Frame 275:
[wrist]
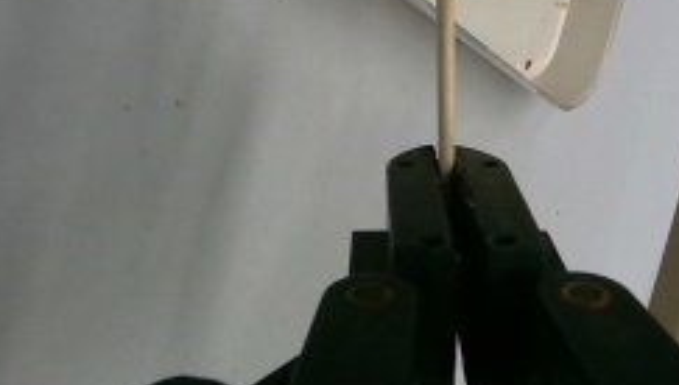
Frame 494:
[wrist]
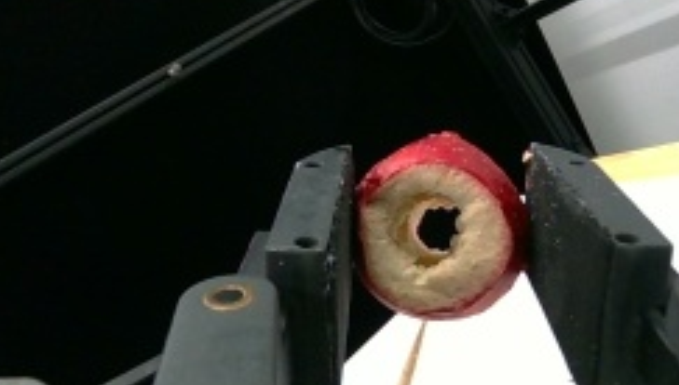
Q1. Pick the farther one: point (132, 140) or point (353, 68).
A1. Probably point (353, 68).

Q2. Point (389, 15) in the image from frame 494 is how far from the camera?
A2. Maybe 154.8 centimetres.

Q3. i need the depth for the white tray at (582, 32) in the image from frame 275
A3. 21.1 centimetres from the camera.

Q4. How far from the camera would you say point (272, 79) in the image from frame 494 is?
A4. Depth: 140.9 centimetres.

